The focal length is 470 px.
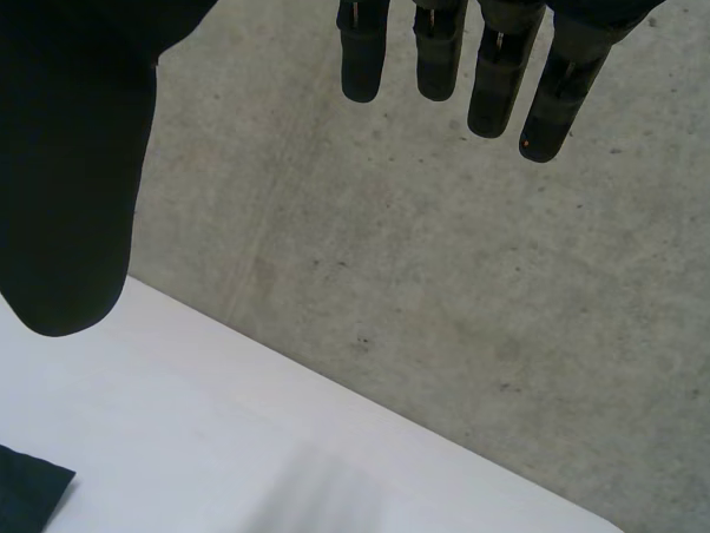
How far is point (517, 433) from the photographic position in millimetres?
647

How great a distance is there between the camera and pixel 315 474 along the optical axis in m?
0.47

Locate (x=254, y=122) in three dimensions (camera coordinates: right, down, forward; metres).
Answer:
(-0.147, -0.210, 0.671)

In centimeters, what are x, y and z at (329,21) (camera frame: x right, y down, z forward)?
(-3.5, -33.5, 62.9)

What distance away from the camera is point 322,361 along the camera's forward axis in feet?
2.28

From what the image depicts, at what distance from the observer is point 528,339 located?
627mm

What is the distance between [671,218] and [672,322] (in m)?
0.13

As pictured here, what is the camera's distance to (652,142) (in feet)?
1.85

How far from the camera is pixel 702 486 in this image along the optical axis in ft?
1.99

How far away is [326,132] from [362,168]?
72 millimetres

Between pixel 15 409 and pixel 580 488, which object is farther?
pixel 580 488

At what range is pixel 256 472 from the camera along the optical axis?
43.6cm

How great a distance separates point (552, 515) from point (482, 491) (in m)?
0.10

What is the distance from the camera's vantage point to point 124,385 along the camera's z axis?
47.8cm

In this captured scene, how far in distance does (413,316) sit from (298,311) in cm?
16.9

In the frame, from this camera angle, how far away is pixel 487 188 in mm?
613

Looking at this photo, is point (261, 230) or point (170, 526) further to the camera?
point (261, 230)

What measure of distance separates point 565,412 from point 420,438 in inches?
7.79

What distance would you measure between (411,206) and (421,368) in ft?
0.75

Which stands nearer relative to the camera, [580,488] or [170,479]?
[170,479]

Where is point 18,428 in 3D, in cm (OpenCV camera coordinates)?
(-27.5, 13.2, 37.0)
